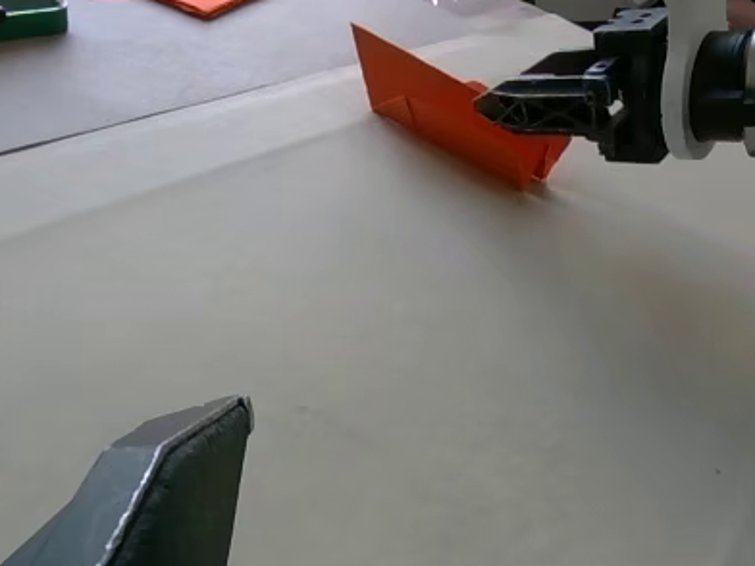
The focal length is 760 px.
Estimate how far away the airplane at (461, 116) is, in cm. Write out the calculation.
Actual size ~ 12.6 cm
Endpoints: (359, 59), (554, 167)
Apparent size = sqrt((554 - 359)**2 + (167 - 59)**2) = 223 px
Depth = focal length * actual size / apparent size = 760 * 12.6 / 223 = 42.9 cm
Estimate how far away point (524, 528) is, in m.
0.250
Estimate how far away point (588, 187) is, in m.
0.439
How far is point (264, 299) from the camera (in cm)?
30.5
